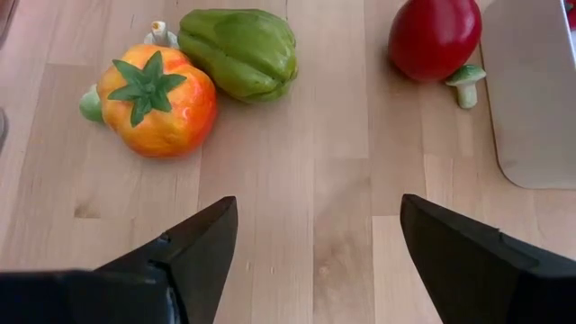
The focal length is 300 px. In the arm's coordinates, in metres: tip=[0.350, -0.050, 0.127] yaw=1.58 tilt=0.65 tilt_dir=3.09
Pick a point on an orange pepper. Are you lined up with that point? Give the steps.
Orange pepper: at (163, 135)
Spot straight below the gripper: (293, 233)
Error right in the image ≈ -0.089 m
Error up in the image ≈ 0.059 m
Image right, in the arm's axes = (cos(yaw), sin(yaw)) = (cos(1.58), sin(1.58)) = (-0.009, 1.000)
Image up, in the arm's axes = (-sin(yaw), cos(yaw)) = (-1.000, -0.009)
Move = error right * image right + error up * image up = -0.089 * (-0.009, 1.000) + 0.059 * (-1.000, -0.009) = (-0.058, -0.090) m
Target = tip + move = (0.350, -0.050) + (-0.058, -0.090) = (0.292, -0.140) m
Length of the move = sqrt((-0.058)^2 + (-0.090)^2) = 0.107 m
Lined up (within 0.02 m)? 0.107 >= 0.02, so no
